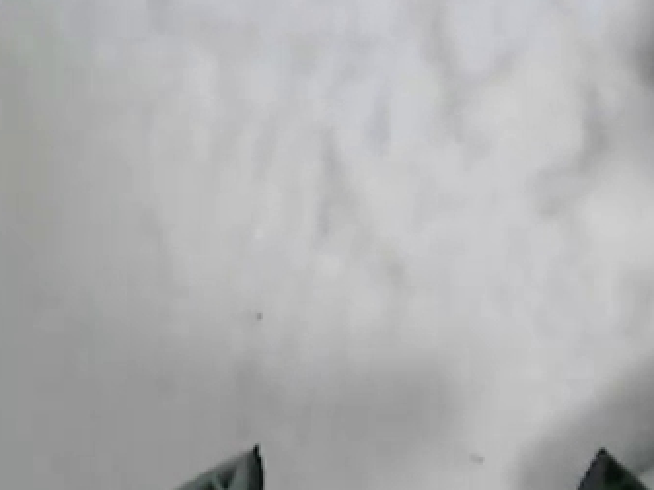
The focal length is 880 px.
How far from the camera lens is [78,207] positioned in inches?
7.22

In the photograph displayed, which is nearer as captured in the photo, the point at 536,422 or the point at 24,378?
the point at 536,422

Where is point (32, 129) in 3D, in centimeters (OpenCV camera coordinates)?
(-6.3, -2.5, 19.0)

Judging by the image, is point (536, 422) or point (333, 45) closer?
point (536, 422)

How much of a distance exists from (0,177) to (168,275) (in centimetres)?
4.5

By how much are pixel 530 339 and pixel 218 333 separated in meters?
0.06

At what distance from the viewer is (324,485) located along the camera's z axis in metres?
0.16

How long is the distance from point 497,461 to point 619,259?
0.04 m

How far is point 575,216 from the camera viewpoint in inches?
6.37

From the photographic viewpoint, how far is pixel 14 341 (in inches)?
7.09

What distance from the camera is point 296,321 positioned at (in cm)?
16.8

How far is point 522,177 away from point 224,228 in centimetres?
5.8

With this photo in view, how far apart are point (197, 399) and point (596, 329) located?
0.08m

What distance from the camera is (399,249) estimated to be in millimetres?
167

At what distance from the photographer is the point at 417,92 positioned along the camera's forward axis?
17.3 centimetres

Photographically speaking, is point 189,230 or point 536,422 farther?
point 189,230

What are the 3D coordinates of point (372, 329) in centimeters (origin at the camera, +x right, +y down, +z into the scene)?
(0.9, 1.6, 16.5)

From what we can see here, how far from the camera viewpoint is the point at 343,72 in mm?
177

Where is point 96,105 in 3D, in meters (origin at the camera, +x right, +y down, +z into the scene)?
(-0.049, -0.029, 0.188)

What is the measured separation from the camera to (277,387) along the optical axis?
0.546 ft

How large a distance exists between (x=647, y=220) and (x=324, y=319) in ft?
0.20
